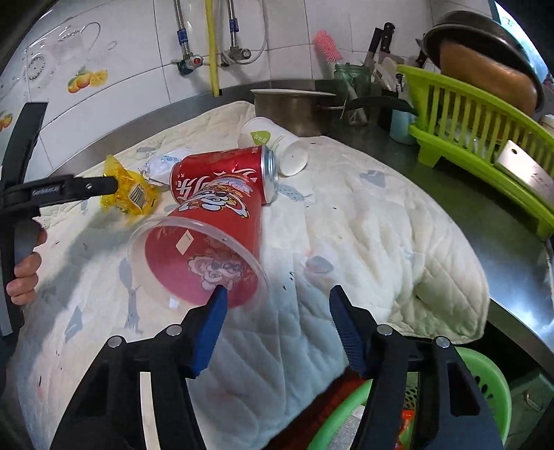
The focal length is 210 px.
Please report the distance between the lens and the spot at pixel (237, 305).
(A) 1.5 centimetres (B) 7.0 centimetres (C) 15.0 centimetres (D) 3.2 centimetres
(C)
Depth of the spot at pixel (401, 301) from the viewer?
(A) 34.3 centimetres (B) 18.1 centimetres
(B)
Find the distance between the spot at pixel (402, 250) and the camera.
(A) 10.0 centimetres (B) 48.9 centimetres (C) 28.8 centimetres (D) 16.9 centimetres
(D)
From the camera, how far is the spot at pixel (189, 164)?
(A) 39.5 centimetres (B) 10.6 centimetres (C) 5.5 centimetres (D) 20.4 centimetres
(D)
So is the spot at pixel (366, 306) further from the camera than 30 centimetres, would you say?
(A) Yes (B) No
(B)
What distance separates the spot at pixel (299, 418) from the camera?
(A) 22.5 centimetres (B) 10.3 centimetres (C) 49.0 centimetres
(B)
How far back from the lens is the spot at pixel (404, 110)?
(A) 27.3 centimetres (B) 19.1 centimetres
(A)
